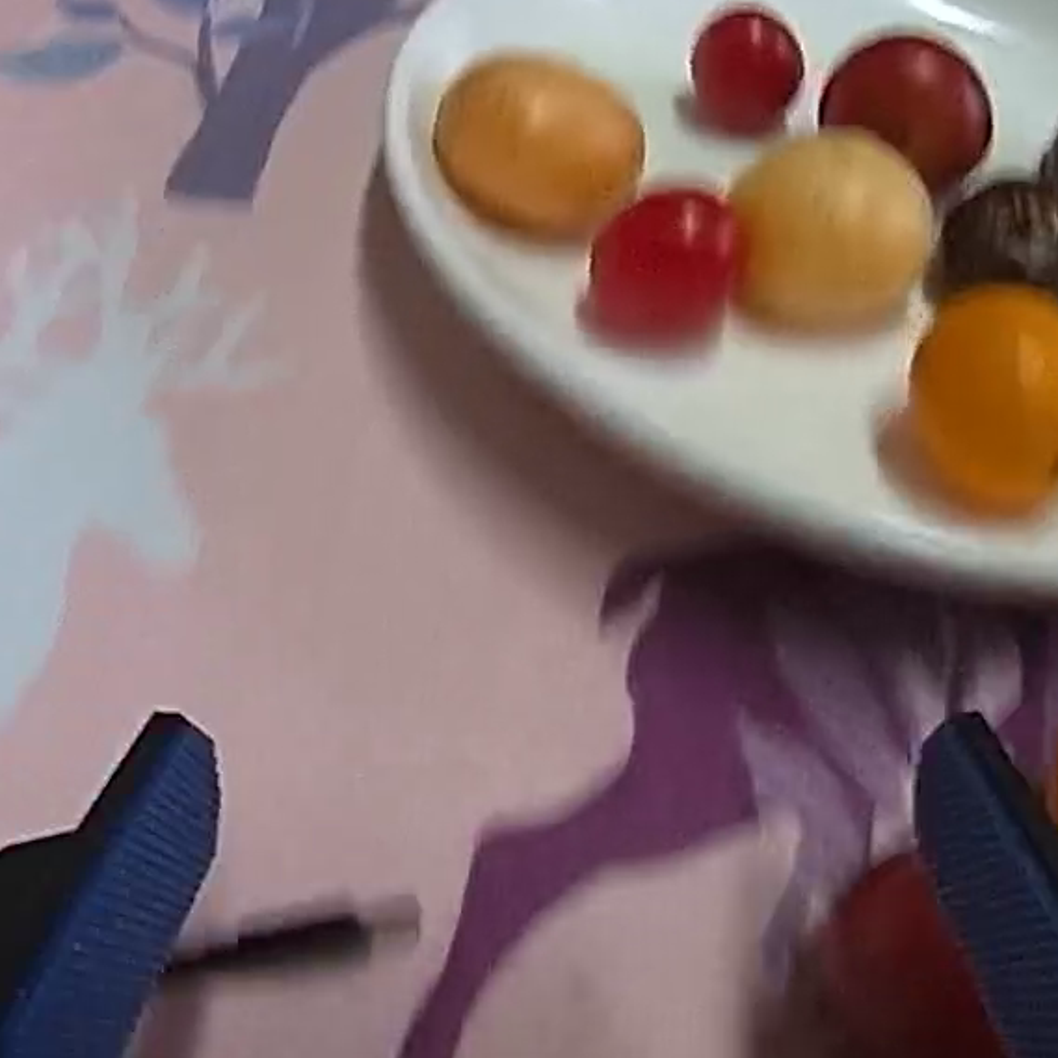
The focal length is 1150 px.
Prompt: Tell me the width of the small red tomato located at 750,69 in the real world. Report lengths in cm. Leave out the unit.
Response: 3

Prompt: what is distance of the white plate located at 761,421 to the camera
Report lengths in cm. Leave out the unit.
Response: 21

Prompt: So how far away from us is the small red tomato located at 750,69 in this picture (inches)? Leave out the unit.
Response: 10

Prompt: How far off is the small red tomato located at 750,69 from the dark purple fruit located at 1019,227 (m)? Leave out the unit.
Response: 0.08

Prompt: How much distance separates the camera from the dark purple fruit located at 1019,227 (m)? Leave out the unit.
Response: 0.22

